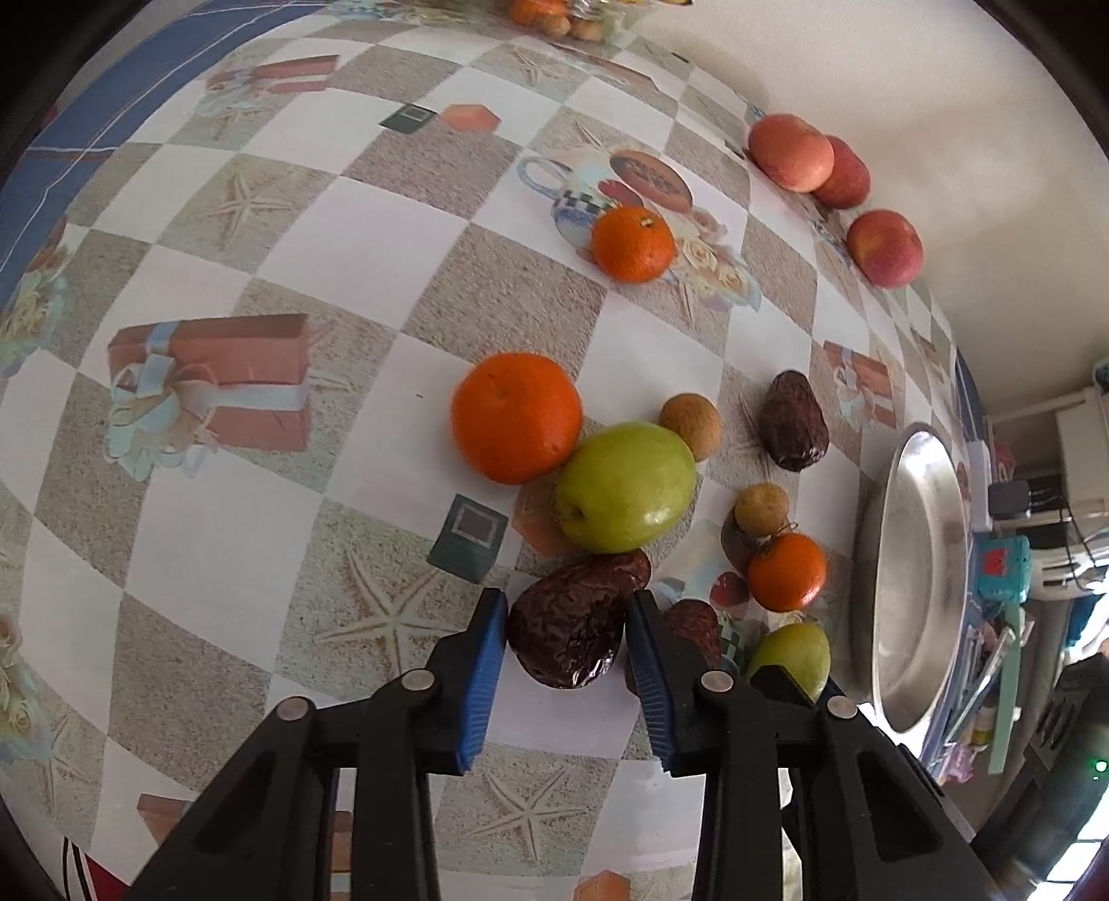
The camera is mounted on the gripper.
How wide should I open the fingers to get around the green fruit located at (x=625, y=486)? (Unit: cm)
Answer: 4.8 cm.
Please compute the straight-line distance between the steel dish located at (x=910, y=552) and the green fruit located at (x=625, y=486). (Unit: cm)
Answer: 30.0 cm.
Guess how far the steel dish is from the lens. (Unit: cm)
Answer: 25.5 cm.
